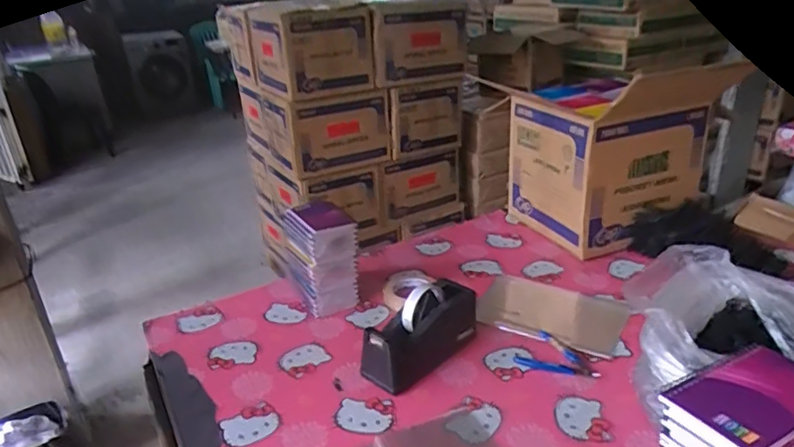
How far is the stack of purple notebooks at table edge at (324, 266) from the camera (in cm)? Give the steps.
Endpoints: (317, 199), (326, 316)
Physical size ≈ 21.8 cm
Apparent size = √((326 − 317)² + (316 − 199)²) = 117 px
Focal length ≈ 570 px
Distance from the camera = focal length × physical size / apparent size = 570 × 21.8 / 117 = 106.2 cm
